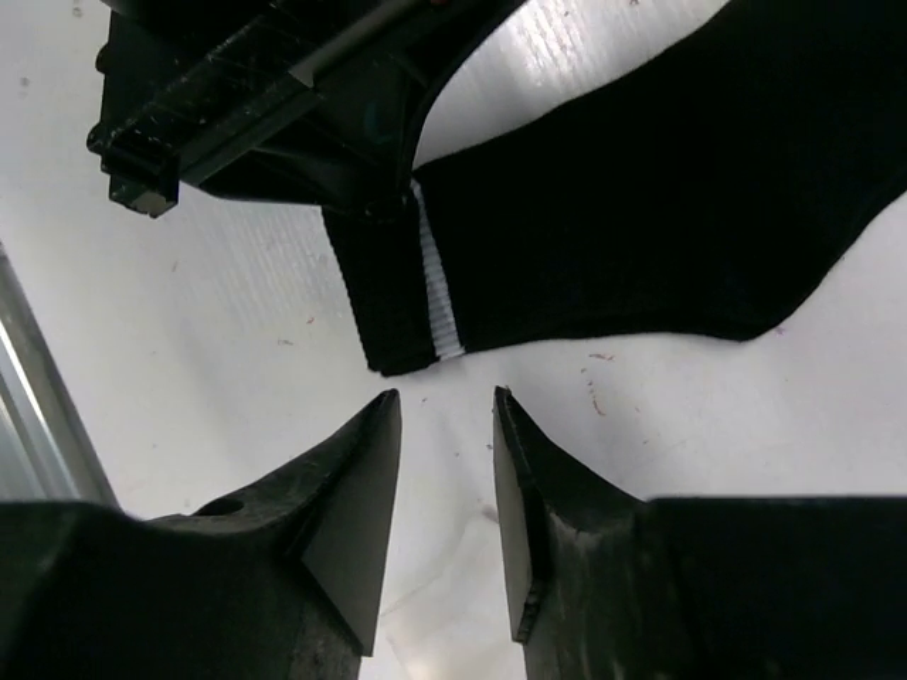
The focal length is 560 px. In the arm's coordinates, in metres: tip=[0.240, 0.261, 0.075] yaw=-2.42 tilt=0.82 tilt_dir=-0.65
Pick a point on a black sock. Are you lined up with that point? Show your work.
Black sock: pixel (685, 199)
Going straight down, the gripper lands at: (486, 373)
Error right in the picture: about 0.068 m
Error up in the picture: about 0.062 m
Picture right, in the arm's axes = (cos(yaw), sin(yaw)) = (cos(-2.42), sin(-2.42)) = (-0.751, -0.661)
Picture up, in the arm's axes = (-sin(yaw), cos(yaw)) = (0.661, -0.751)
Move = error right * picture right + error up * picture up = 0.068 * (-0.751, -0.661) + 0.062 * (0.661, -0.751) = (-0.010, -0.092) m
Target = tip + move = (0.240, 0.261) + (-0.010, -0.092) = (0.230, 0.169) m
Length of the move = sqrt((-0.010)^2 + (-0.092)^2) = 0.093 m
Lined up (within 0.02 m)? 0.093 >= 0.02, so no
